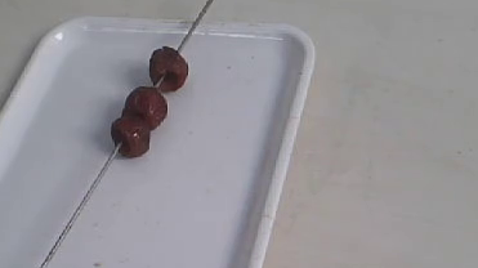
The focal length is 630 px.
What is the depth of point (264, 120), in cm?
37.6
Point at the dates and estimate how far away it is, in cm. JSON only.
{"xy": [147, 106], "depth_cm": 37.4}
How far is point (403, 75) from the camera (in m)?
0.374
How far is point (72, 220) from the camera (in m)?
0.364
